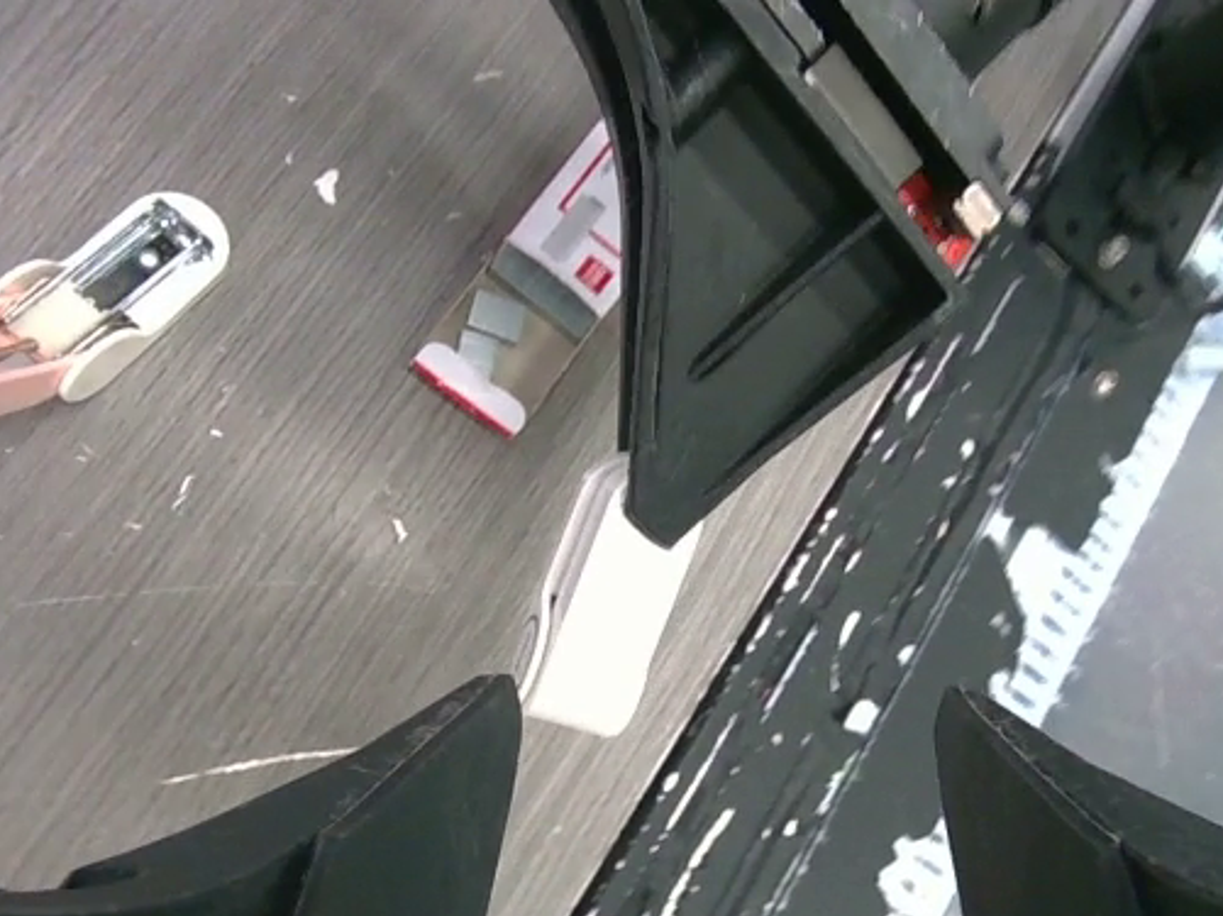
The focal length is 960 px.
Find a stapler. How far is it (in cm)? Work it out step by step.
Location: (609, 587)
Edge pixels: (548, 576), (667, 619)
Size in pixels = √((667 - 548)² + (619 - 576)²) = 127 px
True size ≈ 2.9 cm
Distance from the camera = focal length · true size / size in pixels = 960 · 2.9 / 127 = 21.9 cm
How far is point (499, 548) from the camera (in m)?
0.309
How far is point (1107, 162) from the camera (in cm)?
39.8
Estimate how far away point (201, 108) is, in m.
0.277
